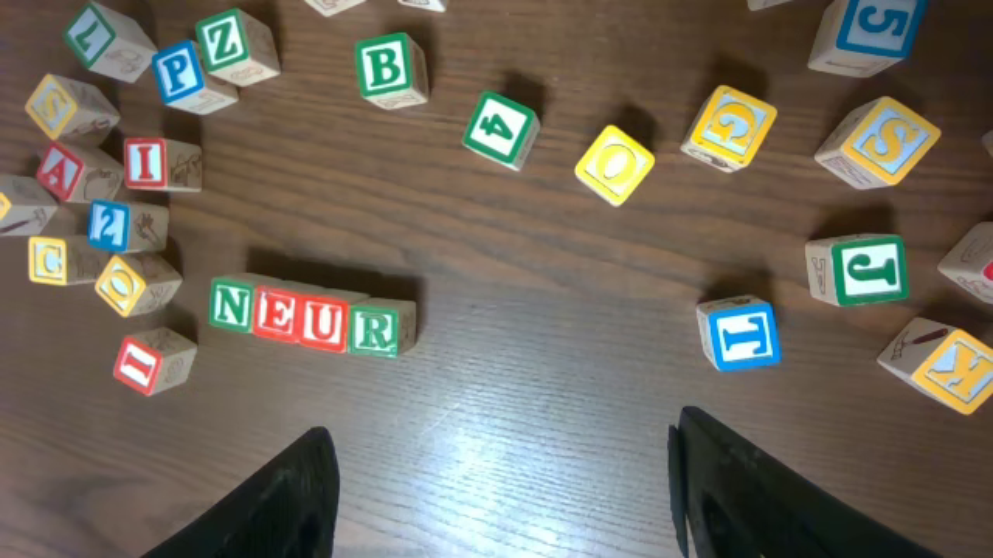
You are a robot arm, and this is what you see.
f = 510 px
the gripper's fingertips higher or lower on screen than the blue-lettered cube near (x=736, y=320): lower
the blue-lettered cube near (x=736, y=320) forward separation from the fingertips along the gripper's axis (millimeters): 143
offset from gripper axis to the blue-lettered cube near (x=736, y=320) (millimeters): 118 right, then 50 down
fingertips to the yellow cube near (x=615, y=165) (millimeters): 60 right, then 18 up, then 179 forward
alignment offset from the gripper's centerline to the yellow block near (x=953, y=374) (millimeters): 210 right, then 64 down
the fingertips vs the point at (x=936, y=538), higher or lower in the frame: higher
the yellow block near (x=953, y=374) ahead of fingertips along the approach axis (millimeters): 119
